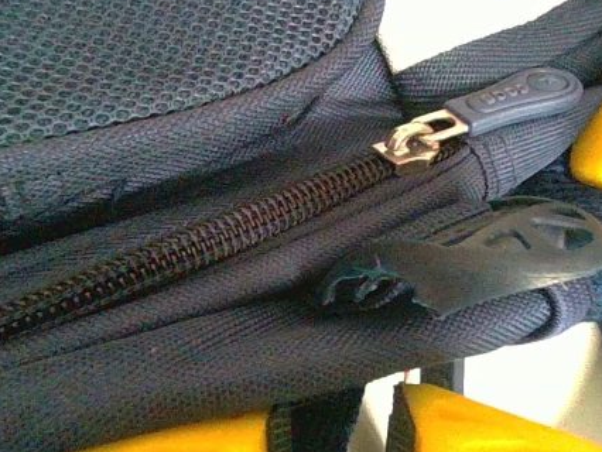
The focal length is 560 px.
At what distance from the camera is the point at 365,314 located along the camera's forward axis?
0.272ft

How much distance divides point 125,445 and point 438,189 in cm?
6.4

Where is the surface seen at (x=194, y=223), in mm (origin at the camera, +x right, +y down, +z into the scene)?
(-17, 0, 92)

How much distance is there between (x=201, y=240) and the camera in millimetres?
89

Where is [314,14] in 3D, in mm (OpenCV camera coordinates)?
(2, -38, 100)

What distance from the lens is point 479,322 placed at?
8.1cm

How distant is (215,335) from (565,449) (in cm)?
4.8

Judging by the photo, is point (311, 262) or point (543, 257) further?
point (311, 262)

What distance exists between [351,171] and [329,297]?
0.086 feet

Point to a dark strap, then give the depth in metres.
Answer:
(315, 444), 0.104 metres

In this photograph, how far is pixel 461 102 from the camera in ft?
0.350

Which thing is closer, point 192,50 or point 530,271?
point 530,271

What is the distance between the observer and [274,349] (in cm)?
8.0

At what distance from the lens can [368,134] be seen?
0.365ft

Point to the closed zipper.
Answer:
(167, 246)

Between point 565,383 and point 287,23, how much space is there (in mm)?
117

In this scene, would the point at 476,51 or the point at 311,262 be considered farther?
the point at 476,51

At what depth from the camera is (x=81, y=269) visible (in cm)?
8.6

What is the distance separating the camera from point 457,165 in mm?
102
